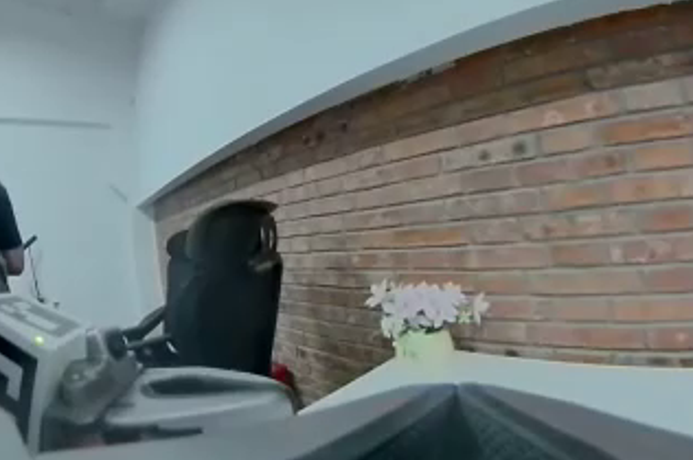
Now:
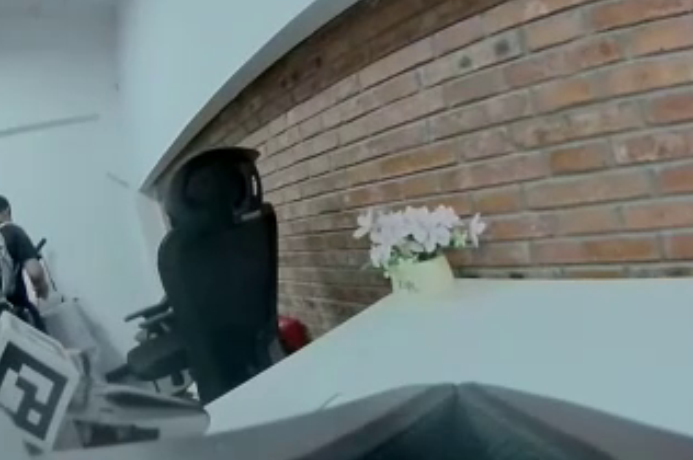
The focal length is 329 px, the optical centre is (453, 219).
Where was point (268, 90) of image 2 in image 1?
[290, 144]
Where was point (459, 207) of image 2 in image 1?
[465, 284]
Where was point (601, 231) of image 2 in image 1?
[593, 320]
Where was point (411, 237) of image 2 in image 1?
[422, 312]
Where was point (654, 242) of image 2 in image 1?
[639, 333]
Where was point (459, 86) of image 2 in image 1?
[476, 176]
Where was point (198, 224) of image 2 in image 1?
[216, 274]
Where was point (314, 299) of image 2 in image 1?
[307, 348]
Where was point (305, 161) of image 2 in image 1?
[318, 217]
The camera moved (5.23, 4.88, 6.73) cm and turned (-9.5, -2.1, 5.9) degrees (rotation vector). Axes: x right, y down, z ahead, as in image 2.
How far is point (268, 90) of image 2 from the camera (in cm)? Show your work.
Same point in image 1: (290, 144)
Lens distortion: too large to triangulate
Estimated depth ≈ 101.9 cm
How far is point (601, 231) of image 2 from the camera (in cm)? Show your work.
Same point in image 1: (593, 320)
Lens distortion: too large to triangulate
Estimated depth ≈ 58.8 cm
